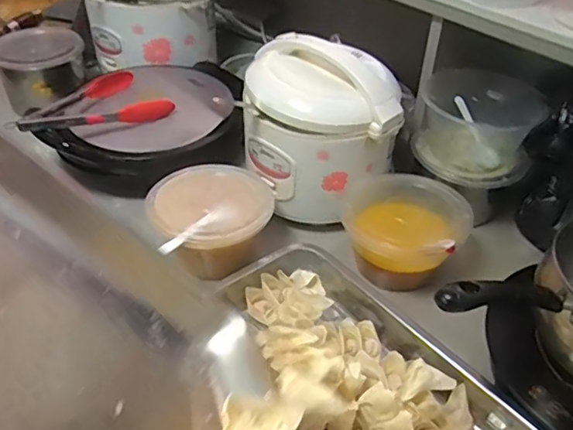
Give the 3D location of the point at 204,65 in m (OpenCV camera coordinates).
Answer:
(-0.158, -0.287, 1.068)

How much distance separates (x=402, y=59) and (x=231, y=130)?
0.590 meters

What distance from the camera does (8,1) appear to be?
1.252m

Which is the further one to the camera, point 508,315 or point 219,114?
point 219,114

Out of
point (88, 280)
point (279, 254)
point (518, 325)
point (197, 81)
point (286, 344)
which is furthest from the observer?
point (197, 81)

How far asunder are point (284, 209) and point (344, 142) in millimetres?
142

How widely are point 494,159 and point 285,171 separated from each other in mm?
300

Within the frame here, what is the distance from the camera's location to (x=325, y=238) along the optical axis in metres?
0.839

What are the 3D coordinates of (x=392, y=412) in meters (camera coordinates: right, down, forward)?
(0.100, 0.187, 0.526)

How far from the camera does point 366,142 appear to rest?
75.6 cm

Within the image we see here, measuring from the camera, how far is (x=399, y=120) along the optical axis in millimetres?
760

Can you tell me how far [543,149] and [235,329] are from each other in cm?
50.7

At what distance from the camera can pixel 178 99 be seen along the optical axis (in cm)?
91.1

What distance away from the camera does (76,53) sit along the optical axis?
104.7cm

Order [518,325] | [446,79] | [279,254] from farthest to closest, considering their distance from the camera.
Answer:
[446,79], [279,254], [518,325]

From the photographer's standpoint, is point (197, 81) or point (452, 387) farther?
point (197, 81)

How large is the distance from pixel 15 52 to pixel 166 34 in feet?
0.947

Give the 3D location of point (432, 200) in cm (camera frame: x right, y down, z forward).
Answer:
(19.8, -1.9, 75.6)

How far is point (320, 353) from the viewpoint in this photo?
0.561m

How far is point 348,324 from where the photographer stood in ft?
2.205

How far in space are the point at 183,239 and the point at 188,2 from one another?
55.4 cm

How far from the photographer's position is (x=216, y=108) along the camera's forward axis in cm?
92.4

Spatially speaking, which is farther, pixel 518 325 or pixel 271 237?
pixel 271 237
